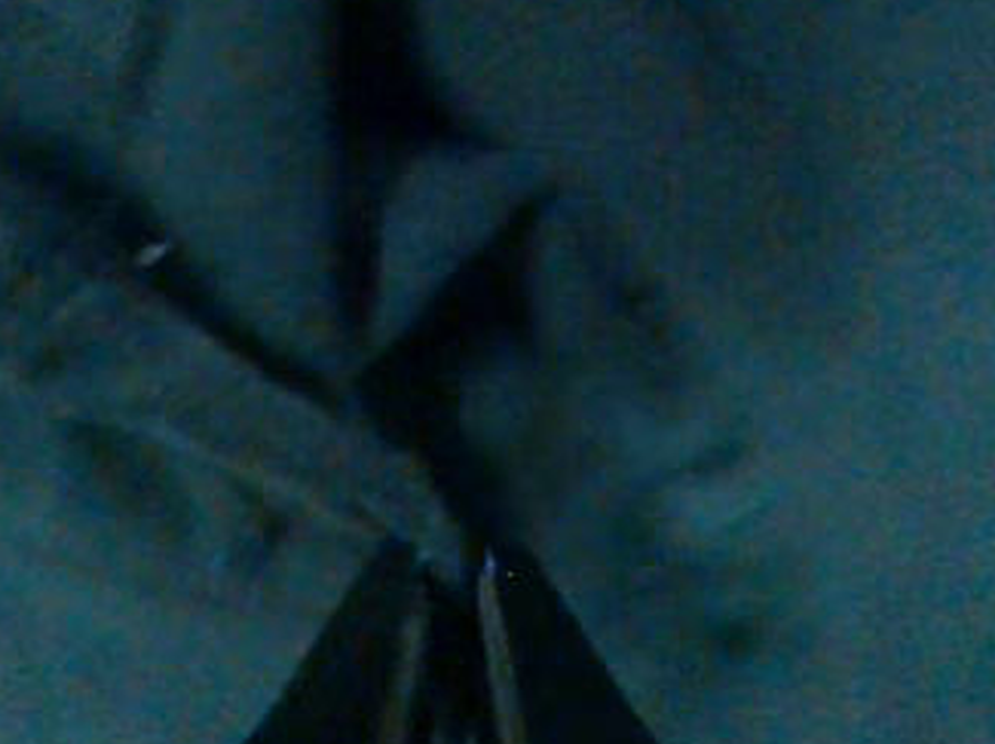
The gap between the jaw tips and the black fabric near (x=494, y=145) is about 5.3 centimeters.
